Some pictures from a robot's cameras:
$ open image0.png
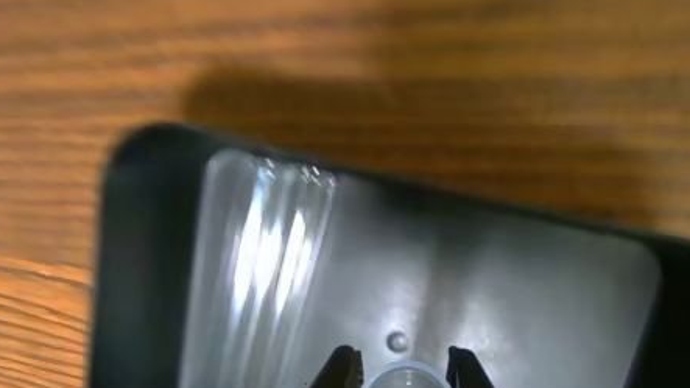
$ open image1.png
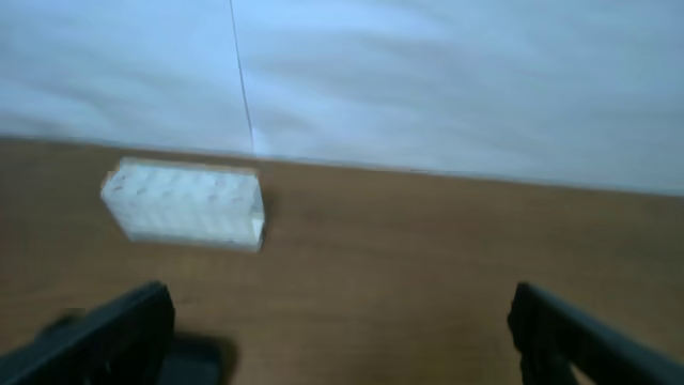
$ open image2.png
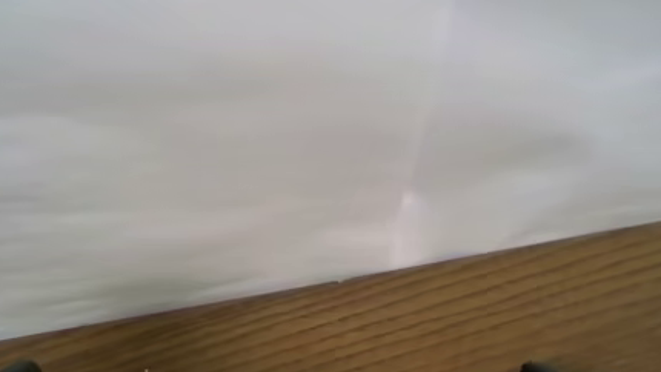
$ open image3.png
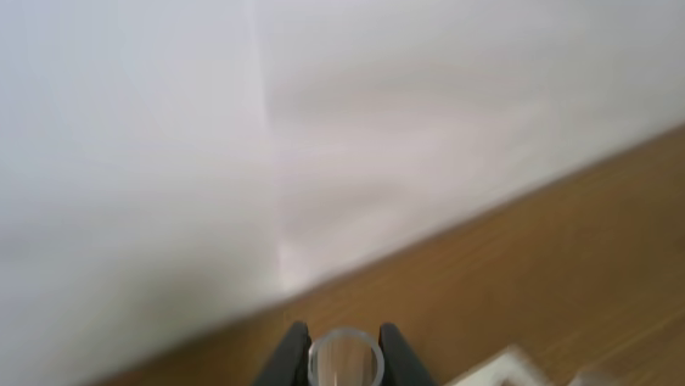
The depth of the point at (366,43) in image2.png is 22.5 cm.
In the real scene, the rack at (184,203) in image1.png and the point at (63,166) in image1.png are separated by 31.2 cm, point to point.
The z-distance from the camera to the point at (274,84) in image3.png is 22.7 cm.
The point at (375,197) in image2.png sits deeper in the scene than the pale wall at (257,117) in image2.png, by 5.0 cm.
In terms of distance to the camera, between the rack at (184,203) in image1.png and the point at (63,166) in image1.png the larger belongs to the point at (63,166) in image1.png.
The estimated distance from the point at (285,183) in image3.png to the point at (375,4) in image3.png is 12.4 cm.
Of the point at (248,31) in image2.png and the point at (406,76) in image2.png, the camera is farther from the point at (406,76) in image2.png.
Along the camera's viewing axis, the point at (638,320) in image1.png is 42.6 cm out.
